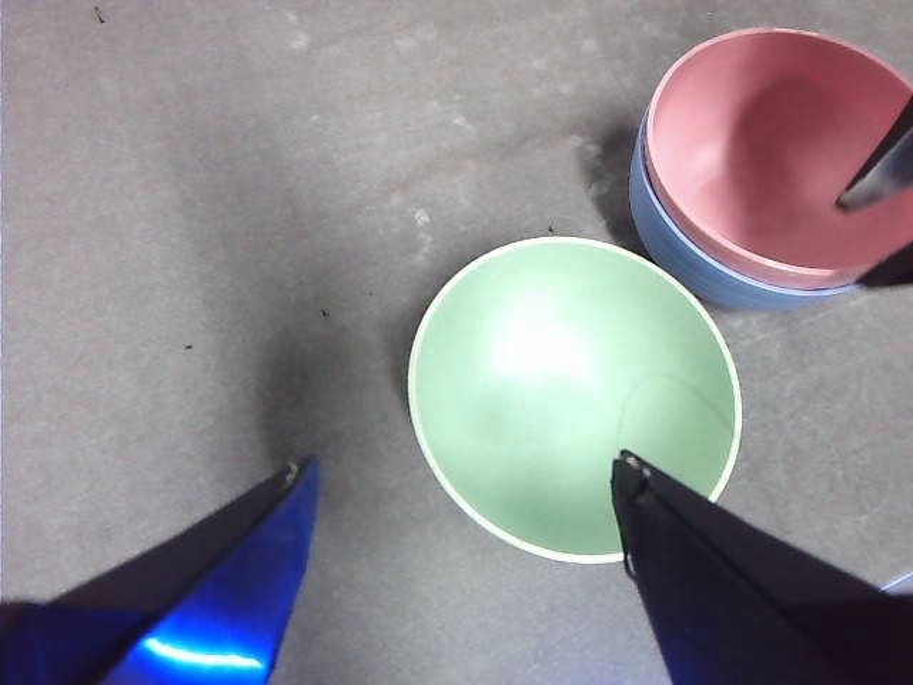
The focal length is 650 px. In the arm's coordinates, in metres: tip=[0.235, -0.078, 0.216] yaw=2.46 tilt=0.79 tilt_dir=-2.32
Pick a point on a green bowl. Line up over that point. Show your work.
Green bowl: at (571, 393)
Going straight down, the gripper lands at: (438, 575)
Offset right in the image: about 0.072 m
Offset up in the image: about 0.094 m
Image right, in the arm's axes = (cos(yaw), sin(yaw)) = (cos(2.46), sin(2.46)) = (-0.777, 0.630)
Image up, in the arm's axes = (-sin(yaw), cos(yaw)) = (-0.630, -0.777)
Move = offset right * image right + offset up * image up = 0.072 * (-0.777, 0.630) + 0.094 * (-0.630, -0.777) = (-0.115, -0.028) m
Goal = tip + move = (0.235, -0.078) + (-0.115, -0.028) = (0.120, -0.106) m
Distance to move = sqrt((-0.115)^2 + (-0.028)^2) = 0.118 m
Lined up already (within 0.02 m)? 0.118 >= 0.02, so no
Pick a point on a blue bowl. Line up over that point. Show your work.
Blue bowl: at (685, 257)
Going straight down, the gripper lands at: (438, 575)
Offset right in the image: about 0.120 m
Offset up in the image: about 0.145 m
Image right, in the arm's axes = (cos(yaw), sin(yaw)) = (cos(2.46), sin(2.46)) = (-0.777, 0.630)
Image up, in the arm's axes = (-sin(yaw), cos(yaw)) = (-0.630, -0.777)
Move = offset right * image right + offset up * image up = 0.120 * (-0.777, 0.630) + 0.145 * (-0.630, -0.777) = (-0.185, -0.037) m
Goal = tip + move = (0.235, -0.078) + (-0.185, -0.037) = (0.050, -0.115) m
Distance to move = sqrt((-0.185)^2 + (-0.037)^2) = 0.189 m
Lined up already (within 0.02 m)? 0.189 >= 0.02, so no
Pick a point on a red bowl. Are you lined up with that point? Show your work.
Red bowl: at (771, 143)
Going straight down, the gripper lands at: (438, 575)
Offset right in the image: about 0.197 m
Offset up in the image: about 0.245 m
Image right, in the arm's axes = (cos(yaw), sin(yaw)) = (cos(2.46), sin(2.46)) = (-0.777, 0.630)
Image up, in the arm's axes = (-sin(yaw), cos(yaw)) = (-0.630, -0.777)
Move = offset right * image right + offset up * image up = 0.197 * (-0.777, 0.630) + 0.245 * (-0.630, -0.777) = (-0.307, -0.066) m
Goal = tip + move = (0.235, -0.078) + (-0.307, -0.066) = (-0.072, -0.144) m
Distance to move = sqrt((-0.307)^2 + (-0.066)^2) = 0.314 m
Lined up (within 0.02 m)? 0.314 >= 0.02, so no
